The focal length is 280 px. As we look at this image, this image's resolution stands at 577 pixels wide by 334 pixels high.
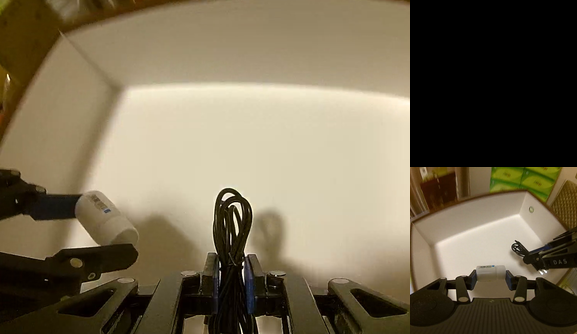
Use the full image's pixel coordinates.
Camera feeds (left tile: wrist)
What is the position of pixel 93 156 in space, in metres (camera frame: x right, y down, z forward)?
(-0.123, -0.013, 0.302)

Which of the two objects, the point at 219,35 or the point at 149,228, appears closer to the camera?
the point at 219,35

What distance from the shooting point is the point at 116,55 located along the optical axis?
0.27 m

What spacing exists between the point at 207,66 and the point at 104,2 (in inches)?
55.79

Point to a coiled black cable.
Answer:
(232, 222)

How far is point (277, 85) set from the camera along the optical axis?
0.827ft

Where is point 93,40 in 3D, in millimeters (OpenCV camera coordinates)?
(-112, -126, 252)

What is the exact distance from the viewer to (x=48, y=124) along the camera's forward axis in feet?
0.88

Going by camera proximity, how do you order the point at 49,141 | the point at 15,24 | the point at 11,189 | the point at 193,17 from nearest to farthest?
the point at 11,189, the point at 193,17, the point at 49,141, the point at 15,24

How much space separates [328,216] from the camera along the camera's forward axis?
0.19 meters

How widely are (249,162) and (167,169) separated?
2.91 inches

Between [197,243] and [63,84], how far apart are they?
219mm

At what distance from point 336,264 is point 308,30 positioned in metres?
0.17

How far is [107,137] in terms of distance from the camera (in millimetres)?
306

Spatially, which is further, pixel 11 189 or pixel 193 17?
pixel 193 17

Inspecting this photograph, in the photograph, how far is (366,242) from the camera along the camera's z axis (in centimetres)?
17.5

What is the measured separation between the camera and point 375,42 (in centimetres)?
16.7

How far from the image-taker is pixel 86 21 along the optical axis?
23.1 centimetres
